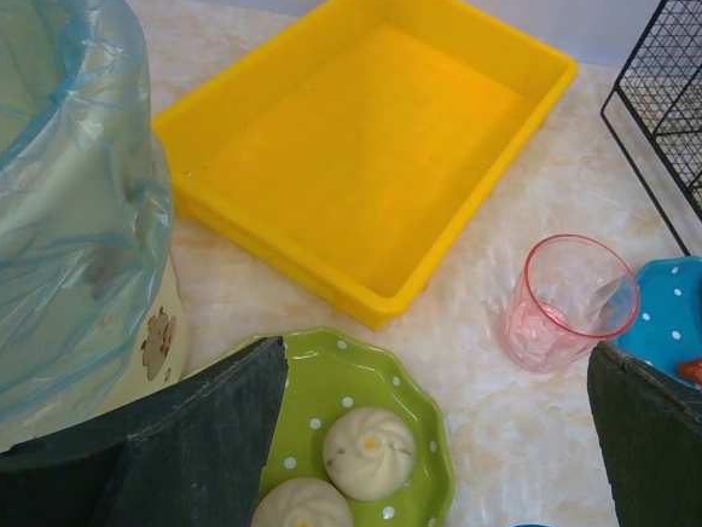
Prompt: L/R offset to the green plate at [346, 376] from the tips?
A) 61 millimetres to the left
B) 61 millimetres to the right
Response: A

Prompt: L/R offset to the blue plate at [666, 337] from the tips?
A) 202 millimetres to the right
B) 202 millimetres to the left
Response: A

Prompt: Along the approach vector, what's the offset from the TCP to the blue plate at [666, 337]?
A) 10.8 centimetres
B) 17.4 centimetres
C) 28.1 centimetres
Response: B

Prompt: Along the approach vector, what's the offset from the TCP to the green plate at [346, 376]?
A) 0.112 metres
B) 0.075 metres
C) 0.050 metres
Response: A

